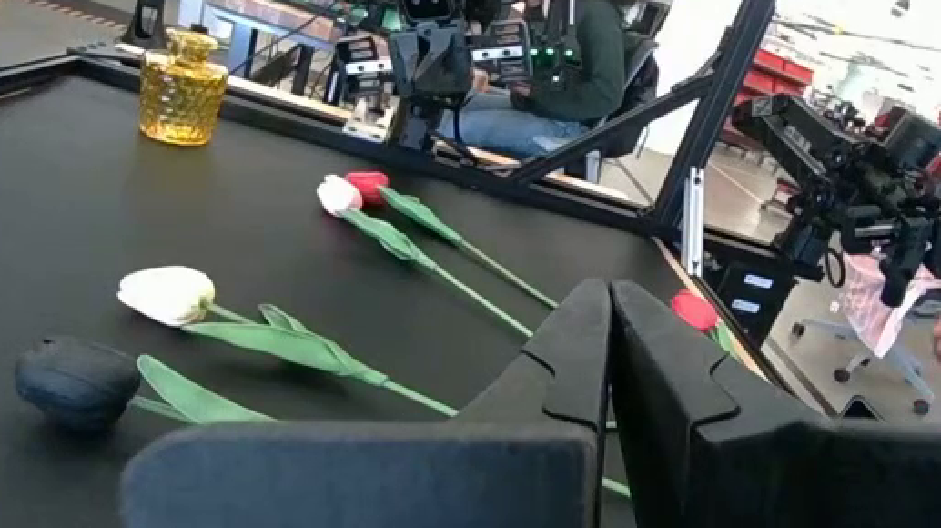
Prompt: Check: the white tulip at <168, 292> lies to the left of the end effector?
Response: Yes.

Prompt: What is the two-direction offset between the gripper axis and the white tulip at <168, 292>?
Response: Shift 23.5 centimeters left and 10.5 centimeters down.

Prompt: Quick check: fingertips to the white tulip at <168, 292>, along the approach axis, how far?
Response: I'd say 20.2 centimeters.

